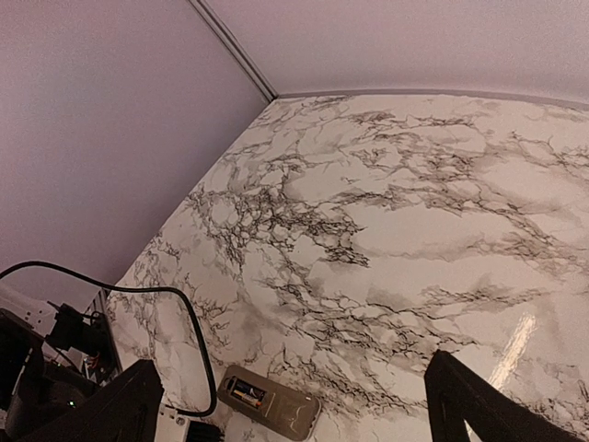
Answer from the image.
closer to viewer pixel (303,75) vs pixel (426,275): pixel (426,275)
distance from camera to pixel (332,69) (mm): 648
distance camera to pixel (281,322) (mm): 371
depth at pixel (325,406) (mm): 274
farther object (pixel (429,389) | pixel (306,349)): pixel (306,349)
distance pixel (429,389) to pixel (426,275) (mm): 232
